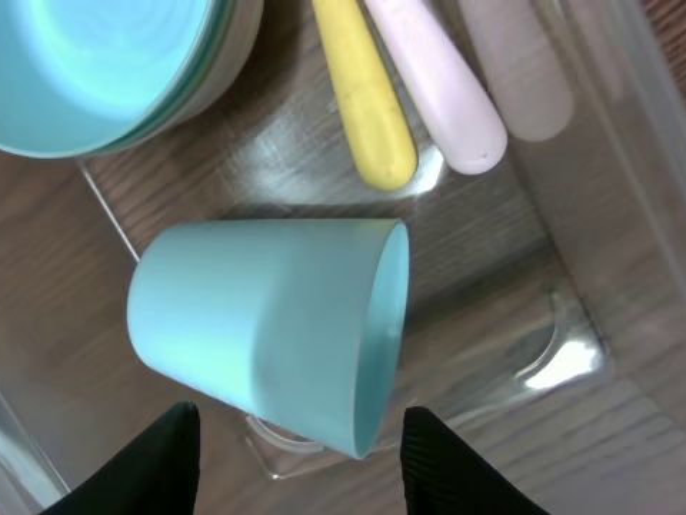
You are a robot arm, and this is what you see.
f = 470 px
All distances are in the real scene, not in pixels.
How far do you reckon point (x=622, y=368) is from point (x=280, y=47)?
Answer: The estimated distance from point (x=280, y=47) to point (x=622, y=368) is 6.9in.
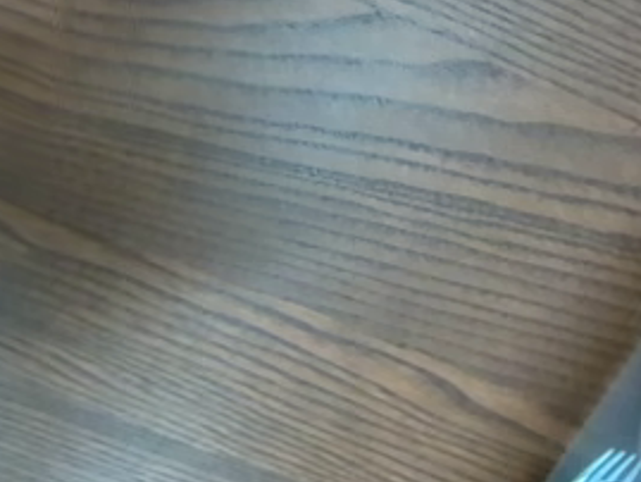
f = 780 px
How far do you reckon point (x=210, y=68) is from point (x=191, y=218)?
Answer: The estimated distance from point (x=191, y=218) to point (x=210, y=68) is 2.3in.
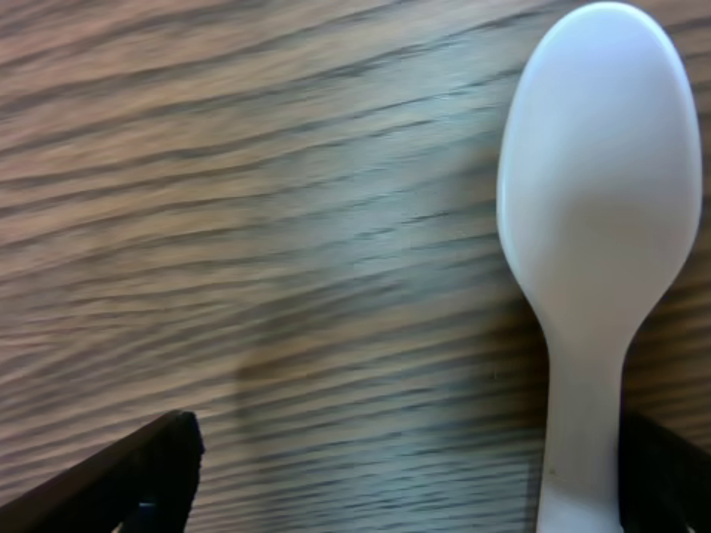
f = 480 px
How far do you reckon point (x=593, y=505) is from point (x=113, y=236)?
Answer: The estimated distance from point (x=113, y=236) to point (x=593, y=505) is 4.7in.
